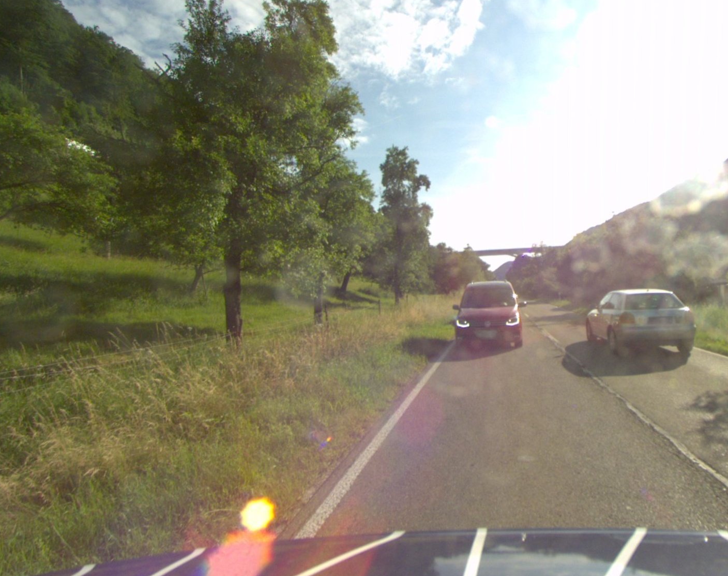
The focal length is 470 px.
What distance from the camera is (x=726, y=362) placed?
26.5ft

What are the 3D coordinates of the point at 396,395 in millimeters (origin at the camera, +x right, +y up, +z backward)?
(618, -1751, -7748)

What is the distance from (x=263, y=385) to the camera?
8422 millimetres

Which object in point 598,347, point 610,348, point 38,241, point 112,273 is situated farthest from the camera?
point 38,241

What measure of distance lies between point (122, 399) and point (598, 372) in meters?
7.27

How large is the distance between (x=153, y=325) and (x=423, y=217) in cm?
1880

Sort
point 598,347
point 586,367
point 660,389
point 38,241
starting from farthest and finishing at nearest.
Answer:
point 38,241
point 598,347
point 586,367
point 660,389

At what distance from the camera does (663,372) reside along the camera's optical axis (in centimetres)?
742

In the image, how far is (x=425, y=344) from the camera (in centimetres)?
1306

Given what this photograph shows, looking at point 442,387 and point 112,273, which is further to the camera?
point 112,273

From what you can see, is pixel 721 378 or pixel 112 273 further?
pixel 112 273

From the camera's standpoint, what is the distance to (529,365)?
934 centimetres

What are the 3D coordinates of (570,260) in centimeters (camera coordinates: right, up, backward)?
(2451, 331, -5152)

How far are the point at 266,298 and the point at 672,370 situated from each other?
57.6ft

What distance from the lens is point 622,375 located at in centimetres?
760

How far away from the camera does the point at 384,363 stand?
31.5ft

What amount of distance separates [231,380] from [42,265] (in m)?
16.0

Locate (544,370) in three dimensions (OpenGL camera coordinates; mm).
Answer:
(3605, -1645, -8748)

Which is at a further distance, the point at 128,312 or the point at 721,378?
the point at 128,312

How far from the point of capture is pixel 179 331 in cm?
1477

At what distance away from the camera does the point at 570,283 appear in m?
51.3

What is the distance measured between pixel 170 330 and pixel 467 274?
166 feet

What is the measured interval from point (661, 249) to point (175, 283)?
25170 mm
